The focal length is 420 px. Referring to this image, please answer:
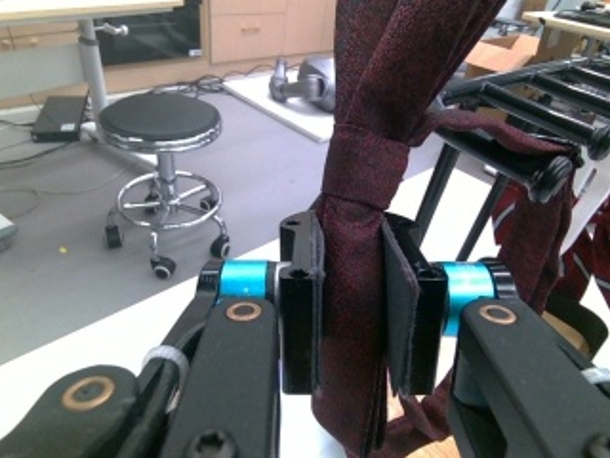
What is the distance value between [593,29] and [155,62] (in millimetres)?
2091

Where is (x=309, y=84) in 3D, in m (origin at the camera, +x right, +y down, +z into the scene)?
(0.025, -0.758, 2.176)

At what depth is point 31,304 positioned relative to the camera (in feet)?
3.592

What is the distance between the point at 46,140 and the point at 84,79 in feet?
1.259

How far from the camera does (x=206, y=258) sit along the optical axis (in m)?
1.290

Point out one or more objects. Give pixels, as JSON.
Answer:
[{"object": "maroon tie", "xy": [370, 191]}]

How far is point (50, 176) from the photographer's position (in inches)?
62.12

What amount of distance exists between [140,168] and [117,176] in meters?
0.096

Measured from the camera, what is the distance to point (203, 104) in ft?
3.919

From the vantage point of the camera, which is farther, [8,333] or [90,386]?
[8,333]

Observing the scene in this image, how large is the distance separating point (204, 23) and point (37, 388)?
253.3 cm

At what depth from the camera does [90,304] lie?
111.3cm

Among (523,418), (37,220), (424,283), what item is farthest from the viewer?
(37,220)

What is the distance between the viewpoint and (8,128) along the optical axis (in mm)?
1839

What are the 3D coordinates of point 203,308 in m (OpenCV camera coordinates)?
(-0.020, 0.015, 0.080)

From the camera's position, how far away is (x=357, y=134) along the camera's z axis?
3.17 inches

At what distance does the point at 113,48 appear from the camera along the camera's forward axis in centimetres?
217.8

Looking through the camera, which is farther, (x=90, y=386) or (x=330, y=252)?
(x=330, y=252)
